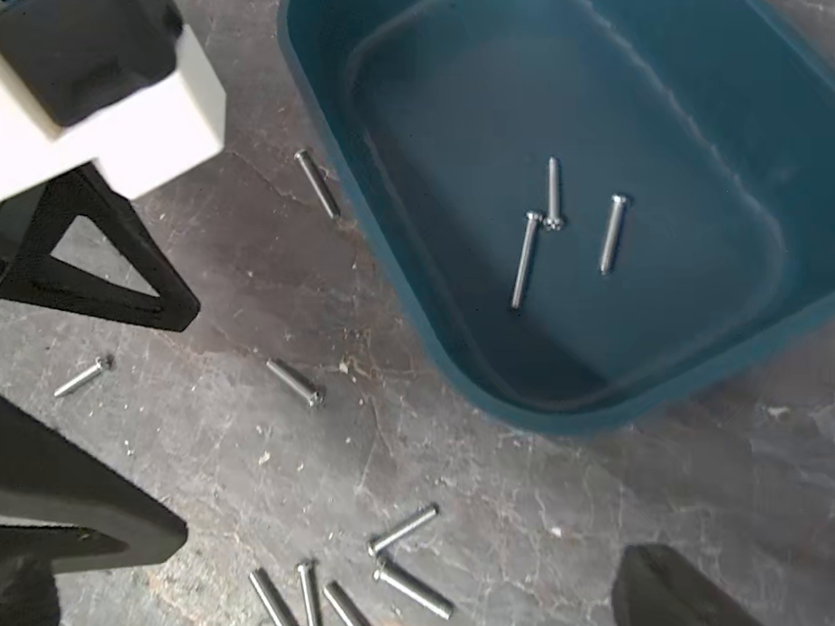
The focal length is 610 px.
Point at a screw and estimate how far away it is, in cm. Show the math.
Position in the image: (615, 216)
Edges: (605, 274), (621, 195)
Apparent size = √((621 − 605)² + (274 − 195)²) = 81 px
Actual size ≈ 3.5 cm
Distance from the camera = focal length × actual size ÷ apparent size = 610 × 3.5 ÷ 81 = 26.4 cm
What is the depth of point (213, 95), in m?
0.148
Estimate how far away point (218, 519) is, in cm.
28.6
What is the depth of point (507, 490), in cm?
25.4
